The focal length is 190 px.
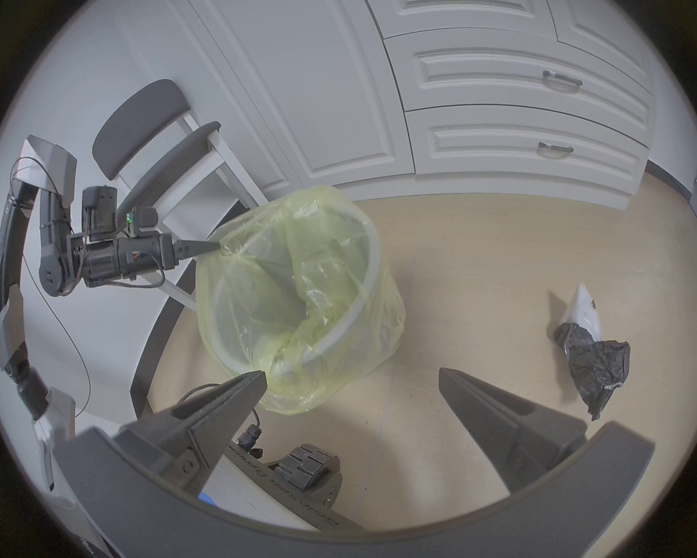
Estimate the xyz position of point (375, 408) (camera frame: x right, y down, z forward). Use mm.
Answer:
(48, 227, 290)

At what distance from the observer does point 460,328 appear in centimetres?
31.3

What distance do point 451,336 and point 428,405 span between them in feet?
0.42

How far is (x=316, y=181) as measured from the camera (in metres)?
0.62

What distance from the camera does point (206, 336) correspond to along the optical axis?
174mm

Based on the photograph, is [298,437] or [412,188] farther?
[412,188]

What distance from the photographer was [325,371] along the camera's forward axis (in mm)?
145

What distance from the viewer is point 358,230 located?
0.19 metres

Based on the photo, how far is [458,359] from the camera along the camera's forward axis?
287 mm

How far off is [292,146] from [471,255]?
605 mm

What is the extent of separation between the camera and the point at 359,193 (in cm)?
62.7

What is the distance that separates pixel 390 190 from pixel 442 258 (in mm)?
310

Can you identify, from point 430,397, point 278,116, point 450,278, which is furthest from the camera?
point 278,116

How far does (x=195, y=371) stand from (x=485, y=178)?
1.10 metres

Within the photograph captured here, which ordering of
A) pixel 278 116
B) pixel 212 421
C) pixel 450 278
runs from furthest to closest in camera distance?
pixel 278 116
pixel 450 278
pixel 212 421

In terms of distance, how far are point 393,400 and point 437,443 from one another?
105 millimetres

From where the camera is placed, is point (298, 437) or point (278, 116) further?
point (278, 116)

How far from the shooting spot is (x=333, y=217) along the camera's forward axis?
212 millimetres

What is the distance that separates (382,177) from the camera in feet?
1.79

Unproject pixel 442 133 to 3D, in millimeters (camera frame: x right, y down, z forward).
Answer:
(237, -366, 368)

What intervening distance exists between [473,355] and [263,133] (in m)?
0.81

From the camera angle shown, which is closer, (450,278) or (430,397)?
(430,397)

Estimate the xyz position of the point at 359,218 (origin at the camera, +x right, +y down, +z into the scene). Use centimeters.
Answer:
(1.2, -6.3, 19.1)
